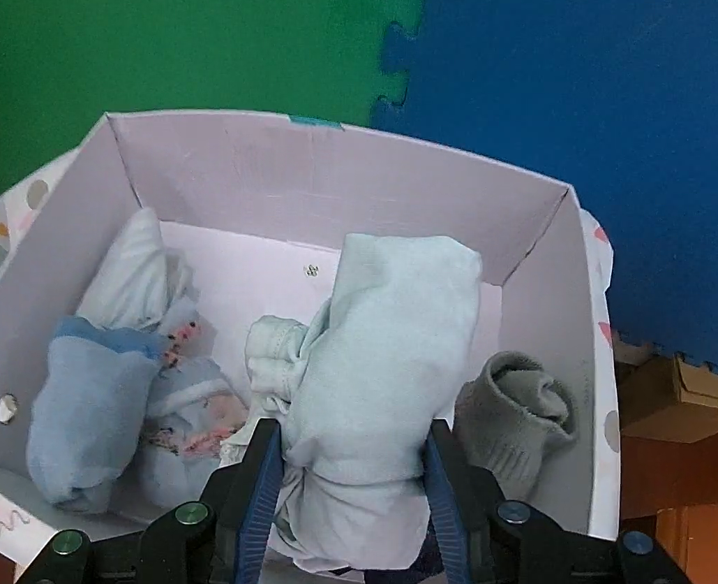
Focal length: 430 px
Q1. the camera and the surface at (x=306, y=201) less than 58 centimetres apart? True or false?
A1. True.

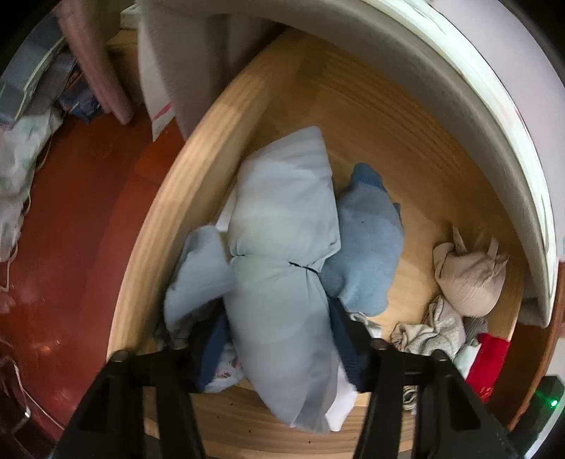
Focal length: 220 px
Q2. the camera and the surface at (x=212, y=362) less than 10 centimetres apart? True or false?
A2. True.

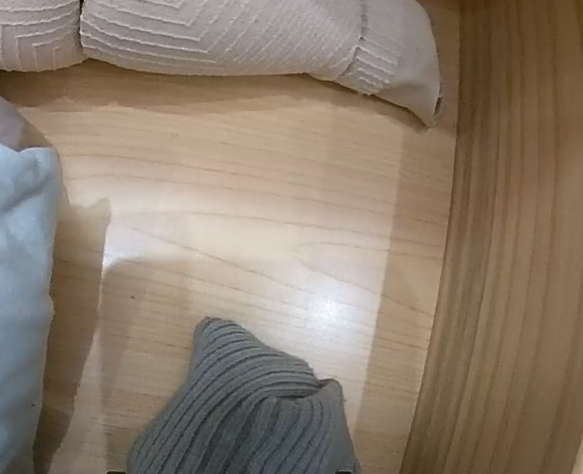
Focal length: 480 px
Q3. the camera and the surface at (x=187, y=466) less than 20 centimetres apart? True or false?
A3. True.

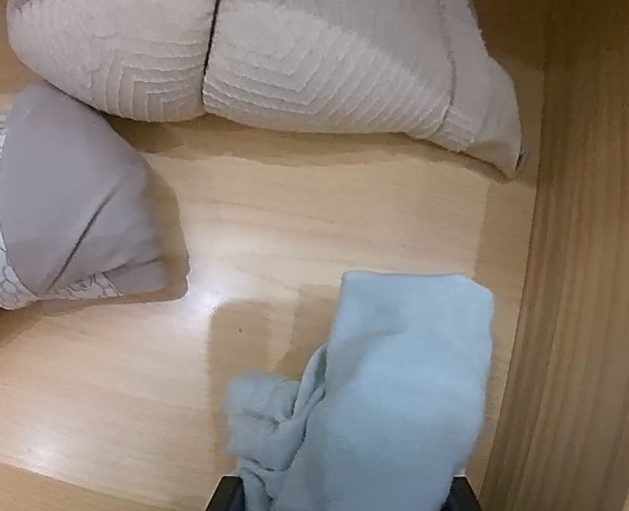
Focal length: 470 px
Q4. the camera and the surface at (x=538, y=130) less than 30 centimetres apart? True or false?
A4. True.

